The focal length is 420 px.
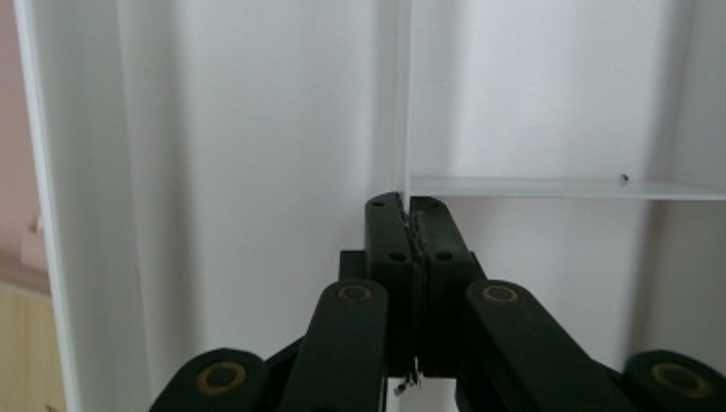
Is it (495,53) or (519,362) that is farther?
(495,53)

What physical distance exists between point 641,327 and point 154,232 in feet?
0.78

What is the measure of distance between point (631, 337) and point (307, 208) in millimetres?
169

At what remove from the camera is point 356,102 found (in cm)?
18.6

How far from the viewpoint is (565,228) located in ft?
0.64

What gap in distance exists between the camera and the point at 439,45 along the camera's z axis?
0.18 m

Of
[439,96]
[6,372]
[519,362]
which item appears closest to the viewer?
[519,362]

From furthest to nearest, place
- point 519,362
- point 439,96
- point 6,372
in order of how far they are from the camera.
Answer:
point 6,372 → point 439,96 → point 519,362

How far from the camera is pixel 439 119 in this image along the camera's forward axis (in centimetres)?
18.5

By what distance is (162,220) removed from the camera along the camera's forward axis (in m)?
0.19

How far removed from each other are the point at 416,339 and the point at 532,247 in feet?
0.41

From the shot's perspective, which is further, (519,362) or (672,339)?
(672,339)

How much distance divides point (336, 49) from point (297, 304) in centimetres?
11.8

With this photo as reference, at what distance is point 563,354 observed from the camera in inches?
2.43

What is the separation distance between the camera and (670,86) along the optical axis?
0.19m

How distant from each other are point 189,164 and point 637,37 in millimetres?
210

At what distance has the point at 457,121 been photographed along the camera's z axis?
0.18m

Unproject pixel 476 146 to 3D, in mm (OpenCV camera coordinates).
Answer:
(50, -26, 186)

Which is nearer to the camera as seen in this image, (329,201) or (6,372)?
(329,201)

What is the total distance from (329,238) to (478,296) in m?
0.12

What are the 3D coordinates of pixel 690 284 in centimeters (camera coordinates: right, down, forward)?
(14.6, 3.5, 18.5)

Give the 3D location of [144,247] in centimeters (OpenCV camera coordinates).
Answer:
(-10.1, 1.9, 19.5)

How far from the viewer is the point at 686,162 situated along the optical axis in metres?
0.18
